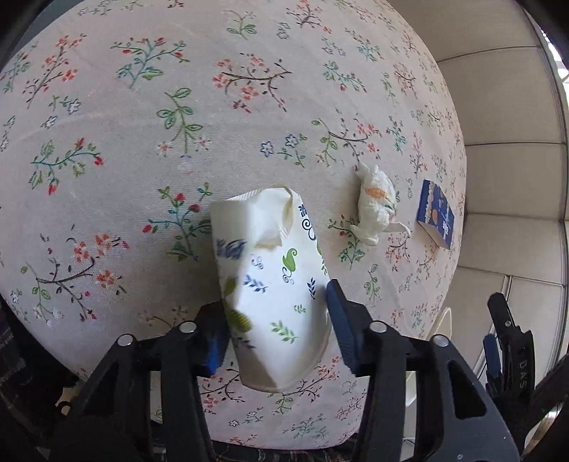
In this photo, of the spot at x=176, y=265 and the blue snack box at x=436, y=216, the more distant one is the blue snack box at x=436, y=216.
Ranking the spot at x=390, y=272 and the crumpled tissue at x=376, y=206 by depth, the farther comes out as the spot at x=390, y=272.
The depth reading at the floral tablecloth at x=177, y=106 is 9.7 centimetres.
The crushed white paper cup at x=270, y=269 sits 8.9 centimetres from the camera.
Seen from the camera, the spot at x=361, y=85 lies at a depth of 16.5 centimetres.
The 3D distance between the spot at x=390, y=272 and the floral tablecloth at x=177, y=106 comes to 22.7 centimetres.
